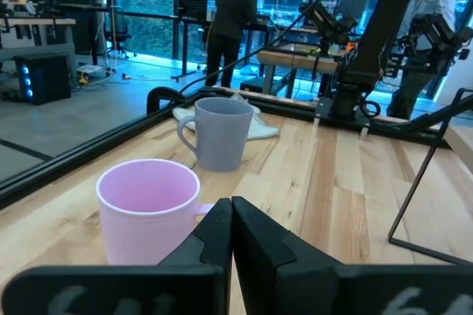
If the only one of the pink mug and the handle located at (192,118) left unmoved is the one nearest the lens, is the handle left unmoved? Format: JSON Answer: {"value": "no"}
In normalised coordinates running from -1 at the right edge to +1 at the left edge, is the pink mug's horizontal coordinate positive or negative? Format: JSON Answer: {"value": "positive"}
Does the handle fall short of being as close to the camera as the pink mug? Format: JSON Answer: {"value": "yes"}
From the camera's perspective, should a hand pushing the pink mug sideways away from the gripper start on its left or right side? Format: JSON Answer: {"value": "right"}
